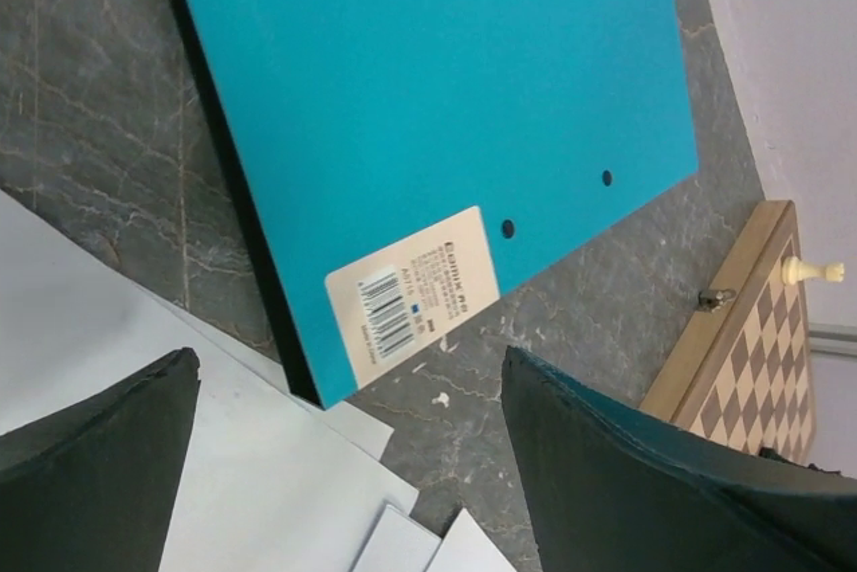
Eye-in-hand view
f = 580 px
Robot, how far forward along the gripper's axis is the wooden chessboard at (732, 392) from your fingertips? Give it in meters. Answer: It's 0.132 m.
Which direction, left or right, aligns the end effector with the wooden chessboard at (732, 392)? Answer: For the wooden chessboard at (732, 392), it's right.
